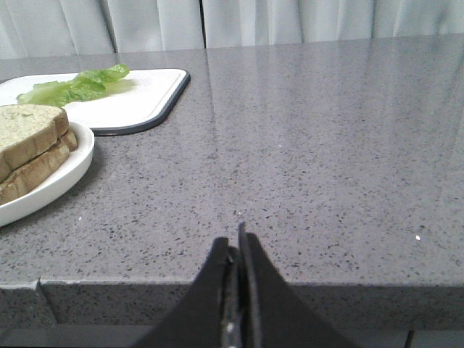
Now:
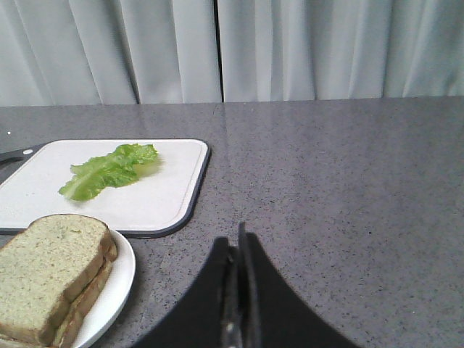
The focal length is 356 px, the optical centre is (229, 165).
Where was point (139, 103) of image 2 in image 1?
[116, 52]
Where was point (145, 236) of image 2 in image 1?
[110, 133]
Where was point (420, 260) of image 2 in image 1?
[421, 137]
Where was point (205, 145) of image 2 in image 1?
[184, 71]
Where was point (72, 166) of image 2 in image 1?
[35, 84]
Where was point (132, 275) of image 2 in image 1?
[89, 149]
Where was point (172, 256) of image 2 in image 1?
[140, 146]
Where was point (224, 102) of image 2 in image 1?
[206, 48]
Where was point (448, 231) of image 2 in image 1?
[449, 117]
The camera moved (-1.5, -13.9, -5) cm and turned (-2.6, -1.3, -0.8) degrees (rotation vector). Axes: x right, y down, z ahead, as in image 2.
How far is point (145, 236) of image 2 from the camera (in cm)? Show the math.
In image 1: (110, 133)
Lens distortion: small
With the camera's turn undone = (110, 133) rotated by (2.6, 1.3, 0.8) degrees = (119, 115)
Shift in y = 115 − 236 = -121 px
Pixels from centre = 115 − 165 = -50 px
Depth = (focal length × move down − pixels from centre × move ahead) ÷ shift = (356 × (-13.9) − (-50) × (-5)) ÷ (-121) = (-4948.4 − 250) ÷ (-121) = -5198.4 ÷ (-121) = 43.0 cm
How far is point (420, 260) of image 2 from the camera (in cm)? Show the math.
In image 1: (421, 137)
Lens distortion: small
With the camera's turn undone = (421, 137) rotated by (2.6, 1.3, 0.8) degrees = (433, 123)
Shift in y = 123 − 260 = -137 px
Pixels from centre = 123 − 165 = -42 px
Depth = (focal length × move down − pixels from centre × move ahead) ÷ shift = (356 × (-13.9) − (-42) × (-5)) ÷ (-137) = (-4948.4 − 210) ÷ (-137) = -5158.4 ÷ (-137) = 37.7 cm
